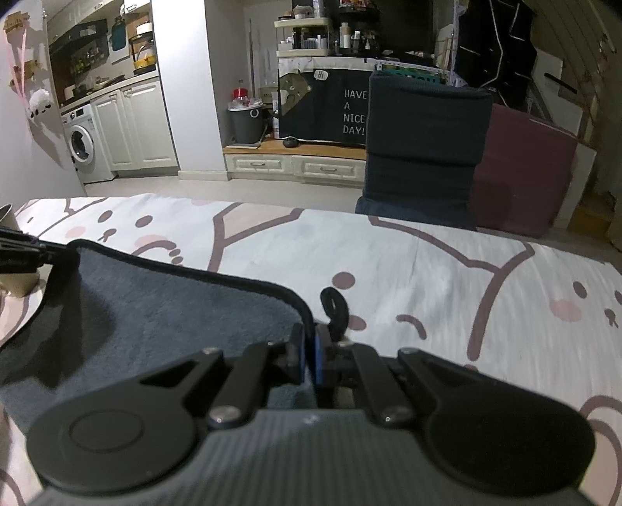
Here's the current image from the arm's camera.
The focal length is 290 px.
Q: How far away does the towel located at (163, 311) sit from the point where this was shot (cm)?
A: Roughly 18.8 cm.
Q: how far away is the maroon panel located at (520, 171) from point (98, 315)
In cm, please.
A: Roughly 177.8 cm.
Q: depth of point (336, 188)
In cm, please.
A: Roughly 184.4 cm.
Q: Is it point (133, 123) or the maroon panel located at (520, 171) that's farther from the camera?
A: Point (133, 123).
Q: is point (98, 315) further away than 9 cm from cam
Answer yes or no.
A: Yes.
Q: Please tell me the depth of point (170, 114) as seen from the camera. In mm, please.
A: Roughly 1707 mm.
